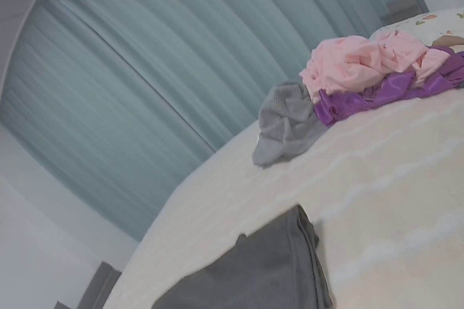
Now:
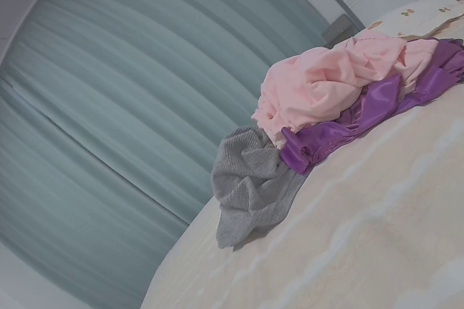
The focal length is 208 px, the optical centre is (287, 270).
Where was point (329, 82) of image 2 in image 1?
[361, 65]
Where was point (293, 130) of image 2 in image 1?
[327, 92]
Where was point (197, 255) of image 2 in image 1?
[226, 173]
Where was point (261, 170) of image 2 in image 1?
[297, 115]
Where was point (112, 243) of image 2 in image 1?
[135, 157]
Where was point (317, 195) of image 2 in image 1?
[331, 140]
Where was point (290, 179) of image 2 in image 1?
[316, 126]
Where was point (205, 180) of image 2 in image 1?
[237, 111]
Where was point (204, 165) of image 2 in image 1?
[240, 97]
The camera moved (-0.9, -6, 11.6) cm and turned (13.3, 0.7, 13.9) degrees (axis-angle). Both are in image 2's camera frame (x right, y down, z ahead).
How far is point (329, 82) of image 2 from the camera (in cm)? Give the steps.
In image 1: (361, 65)
Lens distortion: too large to triangulate
Depth: about 18.5 cm
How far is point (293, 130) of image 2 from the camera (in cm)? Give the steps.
In image 1: (327, 92)
Lens distortion: too large to triangulate
Depth: about 23.5 cm
